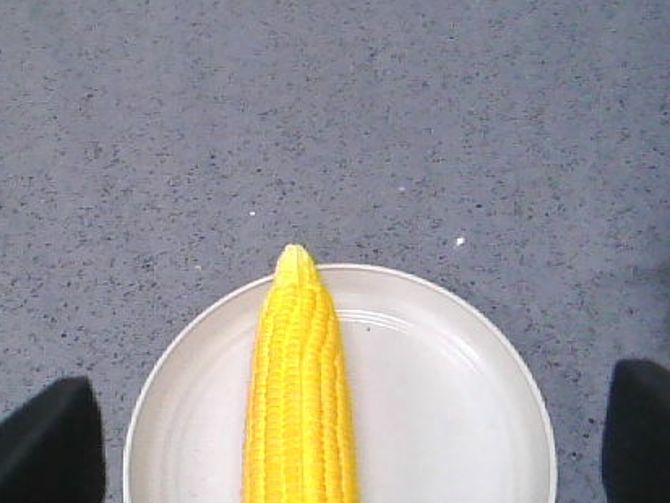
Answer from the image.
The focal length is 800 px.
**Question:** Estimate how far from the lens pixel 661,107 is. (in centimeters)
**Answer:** 54.4

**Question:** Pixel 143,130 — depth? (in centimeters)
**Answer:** 53.9

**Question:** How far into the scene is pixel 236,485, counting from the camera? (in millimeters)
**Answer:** 385

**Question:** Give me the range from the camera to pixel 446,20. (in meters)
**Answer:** 0.606

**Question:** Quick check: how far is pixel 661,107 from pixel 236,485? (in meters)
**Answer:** 0.373

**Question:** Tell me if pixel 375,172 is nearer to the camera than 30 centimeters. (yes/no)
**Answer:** no

